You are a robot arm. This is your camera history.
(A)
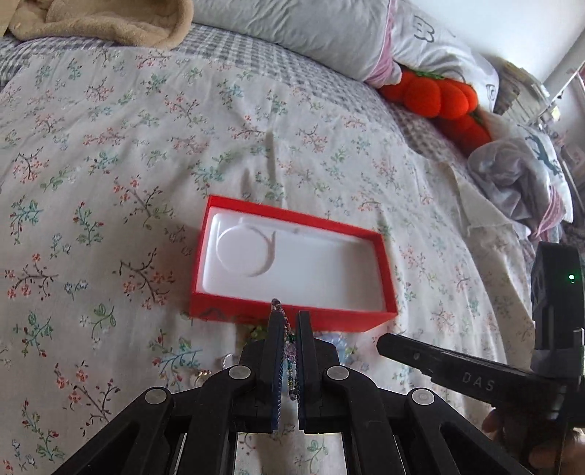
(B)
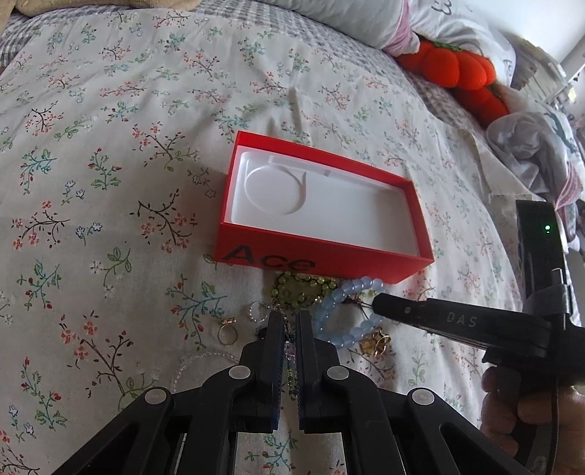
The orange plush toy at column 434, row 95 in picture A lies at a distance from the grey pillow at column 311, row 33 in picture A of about 16.4 inches.
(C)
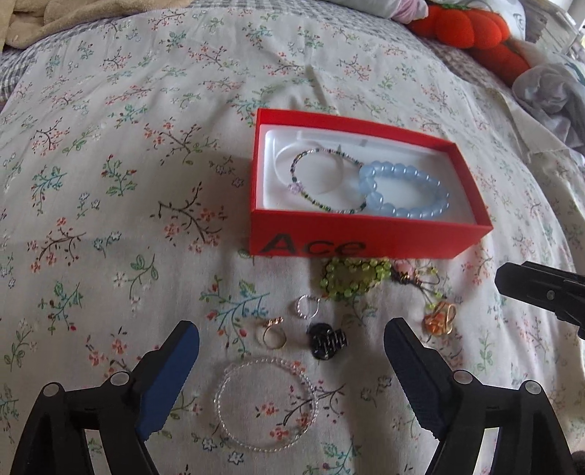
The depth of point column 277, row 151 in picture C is 7.4 inches.
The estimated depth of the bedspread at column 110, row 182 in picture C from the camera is 7.4 inches.
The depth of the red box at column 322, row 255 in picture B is 7.8 inches.
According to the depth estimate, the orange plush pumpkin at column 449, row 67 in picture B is 22.6 inches from the camera.
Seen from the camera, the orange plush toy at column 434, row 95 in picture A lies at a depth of 25.6 inches.
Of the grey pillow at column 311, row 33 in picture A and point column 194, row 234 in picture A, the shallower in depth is point column 194, row 234 in picture A.
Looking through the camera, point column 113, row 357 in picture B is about 5.7 inches away.
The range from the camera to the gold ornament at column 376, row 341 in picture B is 8.8 inches.
